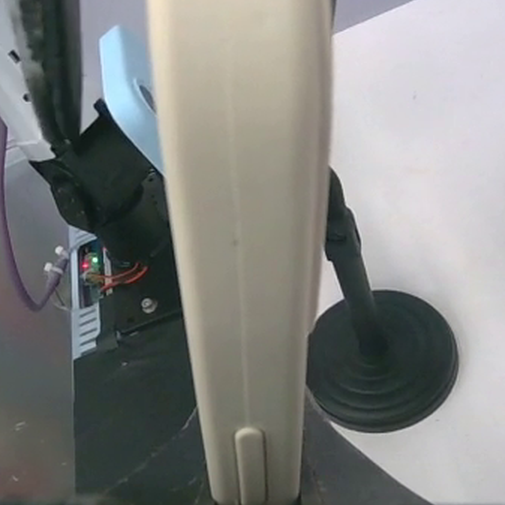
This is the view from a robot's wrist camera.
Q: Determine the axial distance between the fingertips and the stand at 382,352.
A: around 16.4 centimeters
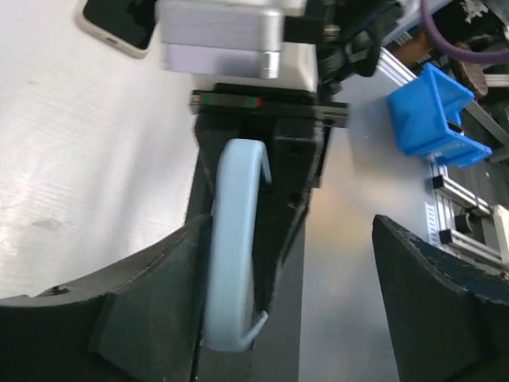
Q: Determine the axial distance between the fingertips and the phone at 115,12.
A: around 30.8 centimeters
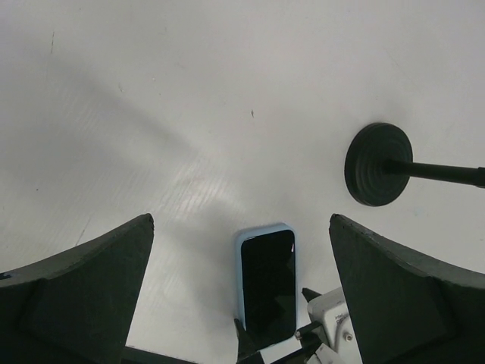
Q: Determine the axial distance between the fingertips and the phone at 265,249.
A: around 7.8 centimeters
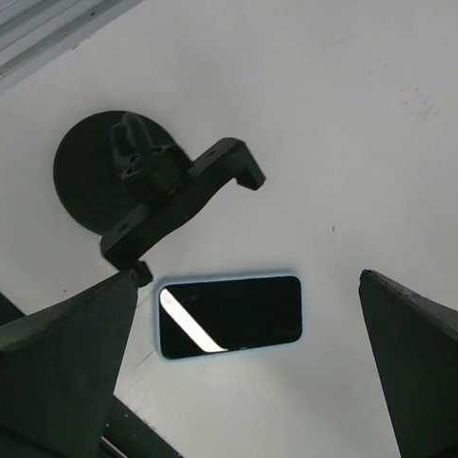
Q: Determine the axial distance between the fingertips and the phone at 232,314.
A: around 9.1 centimeters
